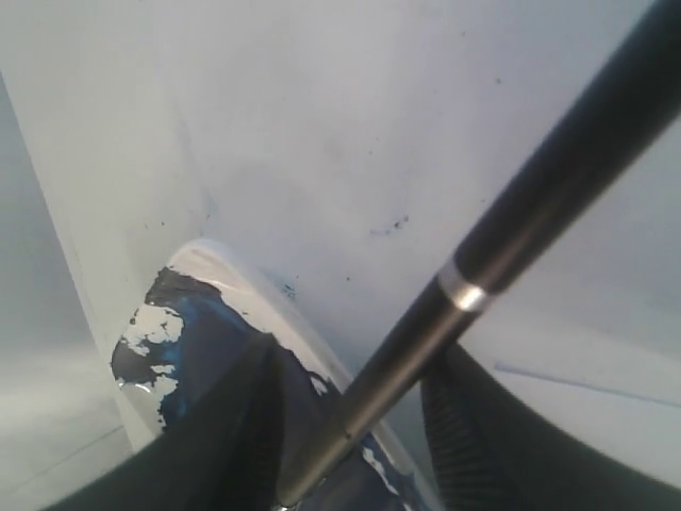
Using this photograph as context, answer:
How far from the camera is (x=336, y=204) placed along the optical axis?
162mm

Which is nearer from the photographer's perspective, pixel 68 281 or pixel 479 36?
pixel 479 36

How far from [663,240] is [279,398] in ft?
0.270

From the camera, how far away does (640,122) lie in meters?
0.078

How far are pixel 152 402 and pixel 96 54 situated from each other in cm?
20.8

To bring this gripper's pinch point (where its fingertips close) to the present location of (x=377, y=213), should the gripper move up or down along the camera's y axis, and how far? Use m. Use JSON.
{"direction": "up", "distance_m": 0.039}

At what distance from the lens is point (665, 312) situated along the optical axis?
102 mm

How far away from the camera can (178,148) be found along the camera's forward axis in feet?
0.739

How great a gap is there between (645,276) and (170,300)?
0.205 m

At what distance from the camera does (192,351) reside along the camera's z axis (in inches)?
10.90

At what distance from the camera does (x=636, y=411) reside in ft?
0.375

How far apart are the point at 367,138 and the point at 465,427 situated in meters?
0.084

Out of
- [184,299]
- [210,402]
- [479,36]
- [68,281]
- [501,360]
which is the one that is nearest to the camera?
[210,402]

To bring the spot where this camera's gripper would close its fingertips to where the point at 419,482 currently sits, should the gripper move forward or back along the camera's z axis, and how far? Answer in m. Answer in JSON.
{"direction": "forward", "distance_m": 0.039}

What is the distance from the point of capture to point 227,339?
0.784 ft

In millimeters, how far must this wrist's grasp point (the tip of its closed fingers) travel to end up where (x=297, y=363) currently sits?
86

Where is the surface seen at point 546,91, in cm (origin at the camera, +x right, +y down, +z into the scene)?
(4.1, -2.8, 10.4)

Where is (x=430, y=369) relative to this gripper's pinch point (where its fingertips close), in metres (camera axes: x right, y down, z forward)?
(0.017, -0.006, -0.014)

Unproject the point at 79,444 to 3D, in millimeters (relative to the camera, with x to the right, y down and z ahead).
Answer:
(-295, 240, 601)

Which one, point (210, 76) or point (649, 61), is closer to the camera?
point (649, 61)

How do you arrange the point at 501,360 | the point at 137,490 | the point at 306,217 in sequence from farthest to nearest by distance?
the point at 306,217
the point at 501,360
the point at 137,490

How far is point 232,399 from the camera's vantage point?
0.089m

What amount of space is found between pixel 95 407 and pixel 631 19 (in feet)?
2.120

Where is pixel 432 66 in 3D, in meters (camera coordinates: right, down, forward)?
(0.021, -0.038, 0.120)

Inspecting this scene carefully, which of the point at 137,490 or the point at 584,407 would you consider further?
the point at 584,407

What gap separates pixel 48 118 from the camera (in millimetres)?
340

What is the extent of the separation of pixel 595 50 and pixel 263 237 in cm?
13.5
